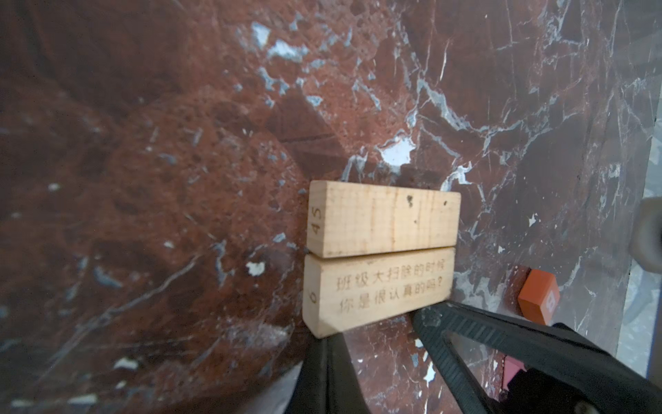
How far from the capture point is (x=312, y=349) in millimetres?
79

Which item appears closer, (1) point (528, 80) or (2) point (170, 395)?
(2) point (170, 395)

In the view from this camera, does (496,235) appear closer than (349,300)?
No

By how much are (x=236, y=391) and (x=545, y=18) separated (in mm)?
282

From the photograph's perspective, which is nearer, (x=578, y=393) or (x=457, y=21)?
(x=578, y=393)

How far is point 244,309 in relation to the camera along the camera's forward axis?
0.08 m

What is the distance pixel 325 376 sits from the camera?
6.8cm

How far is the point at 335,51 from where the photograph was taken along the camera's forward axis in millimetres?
90

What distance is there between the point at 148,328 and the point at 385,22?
0.14m

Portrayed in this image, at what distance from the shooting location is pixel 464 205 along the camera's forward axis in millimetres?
141

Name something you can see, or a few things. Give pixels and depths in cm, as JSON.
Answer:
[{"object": "orange-red cube", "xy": [539, 298], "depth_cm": 17.9}]

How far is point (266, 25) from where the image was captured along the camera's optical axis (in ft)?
0.25

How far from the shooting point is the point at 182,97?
0.07 meters

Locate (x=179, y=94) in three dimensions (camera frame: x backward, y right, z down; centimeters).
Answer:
(-6.7, -4.4, -3.0)

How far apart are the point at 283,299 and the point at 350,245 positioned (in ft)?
0.11

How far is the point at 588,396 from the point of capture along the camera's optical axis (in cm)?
8.5

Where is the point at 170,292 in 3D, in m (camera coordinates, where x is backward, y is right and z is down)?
(-0.071, -0.049, 0.024)

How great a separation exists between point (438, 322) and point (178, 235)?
0.386 ft
